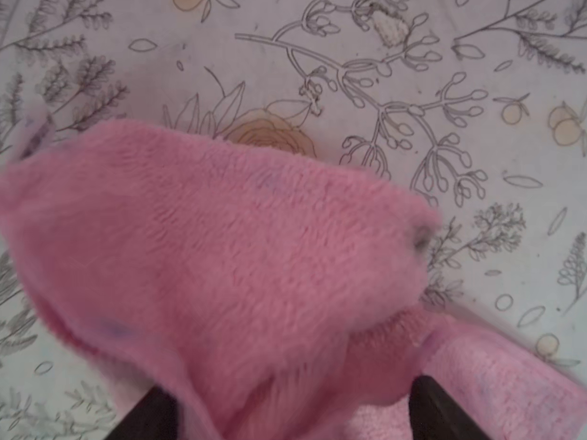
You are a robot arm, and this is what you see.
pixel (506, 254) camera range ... 11.4 centimeters.
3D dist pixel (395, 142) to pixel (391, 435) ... 9.9 centimeters.
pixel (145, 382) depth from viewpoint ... 10.0 centimeters.
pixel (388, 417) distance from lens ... 11.7 centimeters.
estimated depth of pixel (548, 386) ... 11.4 centimeters.
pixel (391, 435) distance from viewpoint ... 11.8 centimeters.
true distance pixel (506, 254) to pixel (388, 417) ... 6.9 centimeters.
